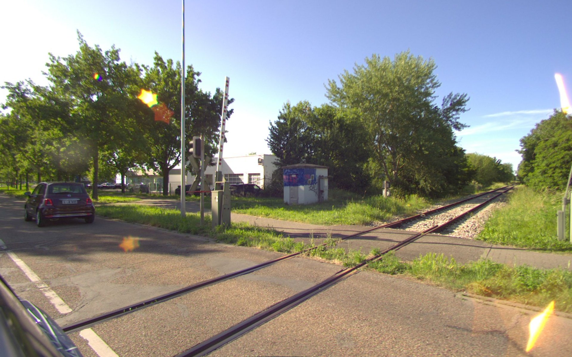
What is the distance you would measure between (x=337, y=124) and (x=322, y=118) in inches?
129

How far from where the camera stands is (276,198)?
24.6 m

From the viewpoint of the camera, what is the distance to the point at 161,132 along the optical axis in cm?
2435

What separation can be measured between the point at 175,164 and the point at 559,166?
1187 inches

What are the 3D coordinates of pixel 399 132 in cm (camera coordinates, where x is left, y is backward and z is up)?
(-1388, -3496, 516)

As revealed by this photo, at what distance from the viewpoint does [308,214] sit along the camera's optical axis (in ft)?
43.0

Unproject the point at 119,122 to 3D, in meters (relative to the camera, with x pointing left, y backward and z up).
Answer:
(11.96, -21.99, 3.98)

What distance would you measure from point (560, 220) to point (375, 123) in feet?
90.9

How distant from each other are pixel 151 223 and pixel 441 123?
38.9 metres

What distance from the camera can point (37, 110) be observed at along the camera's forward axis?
1813cm

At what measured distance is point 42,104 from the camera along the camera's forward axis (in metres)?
18.1

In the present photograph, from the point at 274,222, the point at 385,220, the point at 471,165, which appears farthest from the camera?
the point at 471,165

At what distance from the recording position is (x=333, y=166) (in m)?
26.2

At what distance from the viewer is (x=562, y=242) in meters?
7.09

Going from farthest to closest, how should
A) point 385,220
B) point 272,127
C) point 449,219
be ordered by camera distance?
point 272,127
point 449,219
point 385,220

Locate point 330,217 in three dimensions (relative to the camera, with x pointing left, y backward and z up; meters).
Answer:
(-1.89, -11.44, -1.52)

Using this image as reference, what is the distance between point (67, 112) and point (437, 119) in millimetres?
35663

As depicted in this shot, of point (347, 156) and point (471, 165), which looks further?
point (471, 165)

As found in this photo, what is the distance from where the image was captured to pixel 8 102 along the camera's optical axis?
19466 millimetres

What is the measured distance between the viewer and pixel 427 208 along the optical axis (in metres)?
17.8

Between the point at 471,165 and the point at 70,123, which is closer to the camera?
the point at 70,123

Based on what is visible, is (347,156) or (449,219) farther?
(347,156)

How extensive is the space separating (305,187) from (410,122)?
24.7 metres
